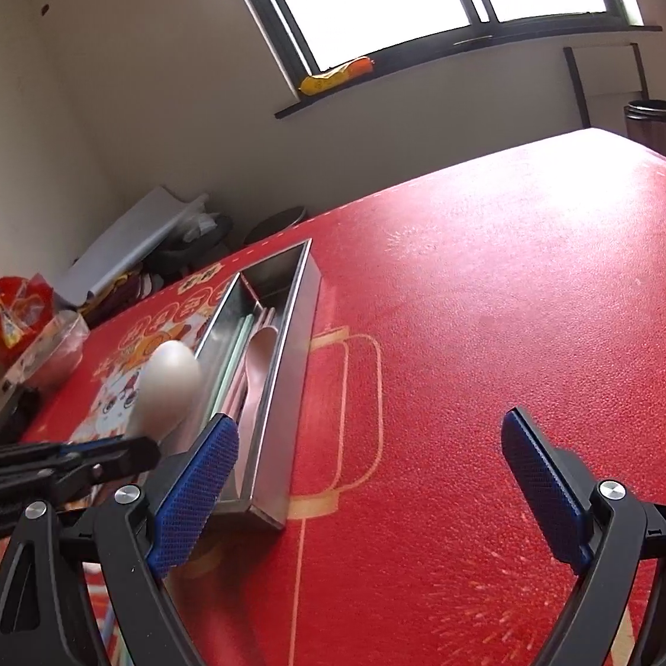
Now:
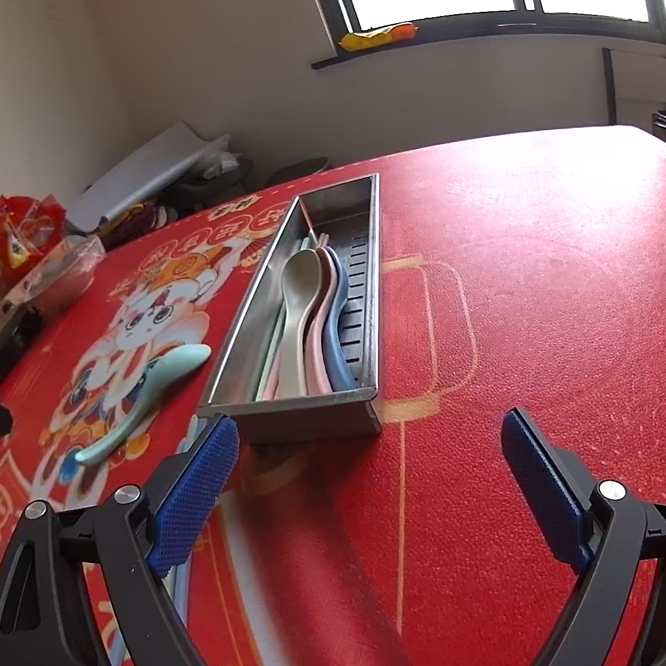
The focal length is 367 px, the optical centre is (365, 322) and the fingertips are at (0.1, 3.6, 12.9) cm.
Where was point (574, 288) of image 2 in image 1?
[502, 351]
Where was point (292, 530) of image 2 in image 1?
[210, 612]
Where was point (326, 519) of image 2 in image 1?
[235, 606]
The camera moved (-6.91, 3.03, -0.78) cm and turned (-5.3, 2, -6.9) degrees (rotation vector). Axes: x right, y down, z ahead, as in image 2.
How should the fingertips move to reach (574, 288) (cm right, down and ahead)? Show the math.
Same point in image 1: (502, 351)
Lens distortion: too large to triangulate
Estimated depth ≈ 21.9 cm
Right of the camera ≈ 14.2 cm
Down from the camera ≈ -2.3 cm
From the fingertips = (right, down, depth) - fingertips = (14.2, -2.3, 21.9) - (0.1, 3.6, 12.9) = (14.1, -5.9, 9.0) cm
Between the fingers? no
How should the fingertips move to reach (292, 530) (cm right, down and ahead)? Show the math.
Same point in image 1: (210, 612)
Lens distortion: too large to triangulate
Estimated depth ≈ 15.4 cm
Right of the camera ≈ -3.5 cm
Down from the camera ≈ 10.0 cm
From the fingertips = (right, down, depth) - fingertips = (-3.5, 10.0, 15.4) - (0.1, 3.6, 12.9) = (-3.6, 6.4, 2.5) cm
Between the fingers? no
